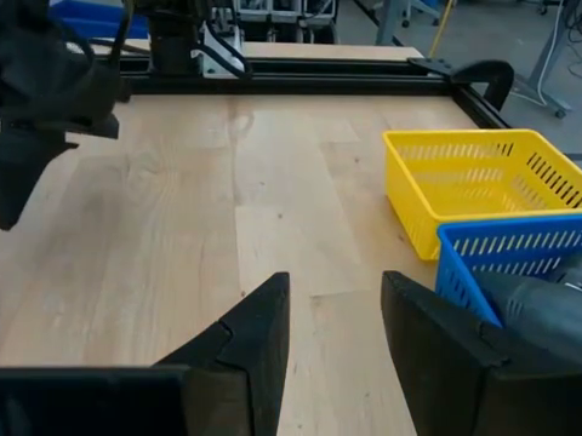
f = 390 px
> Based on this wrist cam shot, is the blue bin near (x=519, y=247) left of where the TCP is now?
Nope.
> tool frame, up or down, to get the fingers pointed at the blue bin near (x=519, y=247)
down
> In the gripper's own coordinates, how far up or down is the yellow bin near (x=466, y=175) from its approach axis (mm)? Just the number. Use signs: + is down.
34
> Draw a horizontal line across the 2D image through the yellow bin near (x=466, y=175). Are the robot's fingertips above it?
Nope.
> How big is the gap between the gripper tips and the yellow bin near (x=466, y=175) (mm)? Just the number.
308
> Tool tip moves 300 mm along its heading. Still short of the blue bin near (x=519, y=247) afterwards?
Nope.
